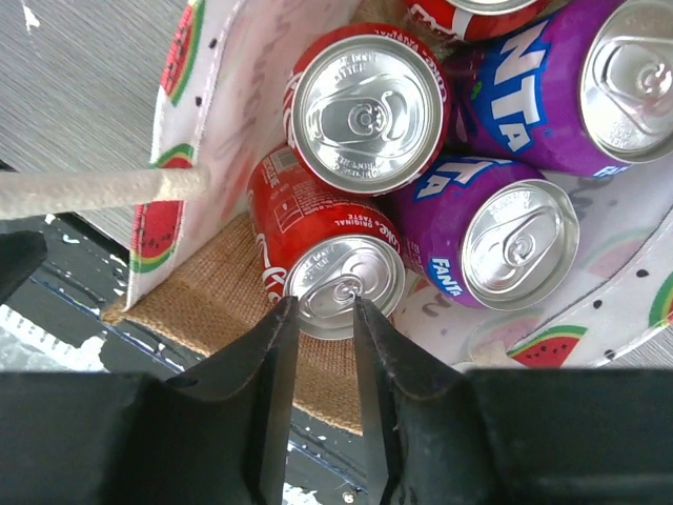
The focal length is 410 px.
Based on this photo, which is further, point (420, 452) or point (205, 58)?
point (205, 58)

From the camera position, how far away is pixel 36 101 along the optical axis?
0.27 m

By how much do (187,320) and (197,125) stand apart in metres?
0.07

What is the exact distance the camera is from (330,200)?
0.17 m

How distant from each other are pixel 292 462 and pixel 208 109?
0.34m

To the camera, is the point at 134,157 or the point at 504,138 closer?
the point at 504,138

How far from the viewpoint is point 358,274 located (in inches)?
6.43

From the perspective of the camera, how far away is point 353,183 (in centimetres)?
15.8

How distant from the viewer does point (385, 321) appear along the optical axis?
11.8cm

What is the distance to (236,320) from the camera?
169 mm

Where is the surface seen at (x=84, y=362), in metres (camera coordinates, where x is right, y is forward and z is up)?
(-0.215, 0.357, -0.092)

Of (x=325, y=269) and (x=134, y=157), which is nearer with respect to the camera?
(x=325, y=269)

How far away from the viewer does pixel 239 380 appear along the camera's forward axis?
77mm

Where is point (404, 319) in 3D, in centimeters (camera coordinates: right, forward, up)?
(4.0, 22.6, -3.4)

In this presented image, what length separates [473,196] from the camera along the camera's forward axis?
158mm

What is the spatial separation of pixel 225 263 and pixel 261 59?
0.09m

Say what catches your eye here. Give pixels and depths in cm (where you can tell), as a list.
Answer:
- canvas bag (206, 295): 17.0 cm
- red cola can (334, 276): 16.2 cm
- cream rope handle (95, 189)
